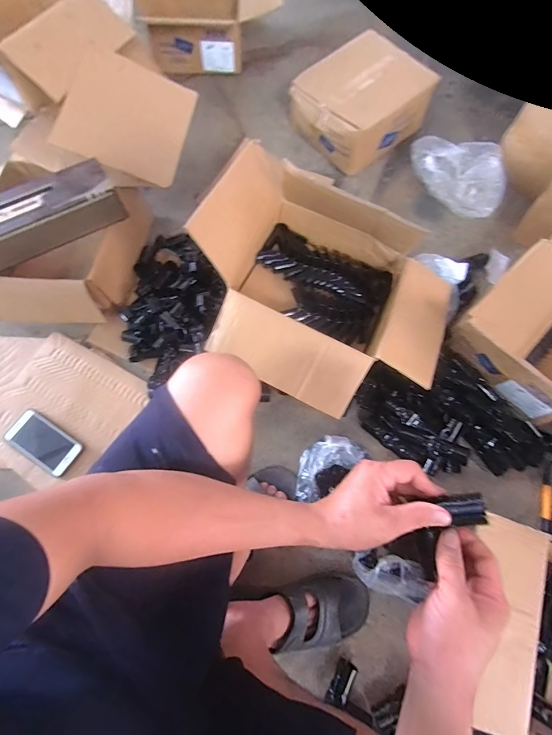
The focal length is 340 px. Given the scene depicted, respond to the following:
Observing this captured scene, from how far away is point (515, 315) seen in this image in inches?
28.88

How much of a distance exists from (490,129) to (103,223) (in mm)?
1311

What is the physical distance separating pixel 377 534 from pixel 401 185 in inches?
40.34

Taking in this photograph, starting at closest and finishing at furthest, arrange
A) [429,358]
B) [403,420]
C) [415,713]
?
1. [415,713]
2. [429,358]
3. [403,420]

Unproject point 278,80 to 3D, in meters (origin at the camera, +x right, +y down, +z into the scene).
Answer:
(0.009, -0.983, 1.145)

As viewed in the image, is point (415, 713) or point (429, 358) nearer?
point (415, 713)

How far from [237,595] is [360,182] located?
1099mm

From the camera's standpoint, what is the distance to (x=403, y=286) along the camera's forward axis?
0.706 meters

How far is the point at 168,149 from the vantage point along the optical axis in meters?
0.863

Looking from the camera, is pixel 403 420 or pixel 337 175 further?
pixel 337 175

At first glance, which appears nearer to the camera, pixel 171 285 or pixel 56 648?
pixel 56 648

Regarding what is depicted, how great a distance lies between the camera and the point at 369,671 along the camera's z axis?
64.7 centimetres

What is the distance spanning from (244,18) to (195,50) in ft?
0.615

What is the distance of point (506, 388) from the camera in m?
0.758

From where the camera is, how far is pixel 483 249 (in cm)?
98.2

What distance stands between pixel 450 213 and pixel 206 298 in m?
0.730

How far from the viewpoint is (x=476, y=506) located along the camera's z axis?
1.181 feet

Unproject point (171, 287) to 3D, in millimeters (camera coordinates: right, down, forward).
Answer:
(-242, -186, 789)

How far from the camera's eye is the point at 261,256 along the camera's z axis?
77.6 centimetres

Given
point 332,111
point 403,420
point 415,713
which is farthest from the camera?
point 332,111

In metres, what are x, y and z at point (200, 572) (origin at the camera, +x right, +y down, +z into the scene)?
(-0.096, 0.261, 0.442)

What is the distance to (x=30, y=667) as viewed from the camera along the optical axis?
31.3cm

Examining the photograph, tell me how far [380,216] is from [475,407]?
445 mm
